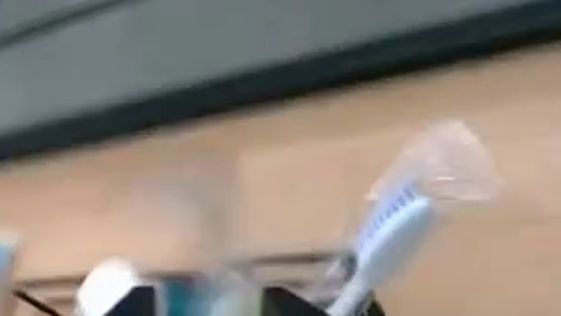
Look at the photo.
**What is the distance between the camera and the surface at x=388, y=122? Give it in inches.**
Its depth is about 14.1 inches.

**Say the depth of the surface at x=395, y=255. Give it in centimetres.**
Depth: 18.9 centimetres.

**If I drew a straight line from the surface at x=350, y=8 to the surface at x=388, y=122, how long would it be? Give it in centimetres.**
I get 129.3 centimetres.

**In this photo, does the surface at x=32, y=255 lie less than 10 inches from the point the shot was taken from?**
no

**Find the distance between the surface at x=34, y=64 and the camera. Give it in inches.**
It's about 75.9 inches away.

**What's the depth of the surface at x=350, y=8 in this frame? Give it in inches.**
Around 63.0 inches.

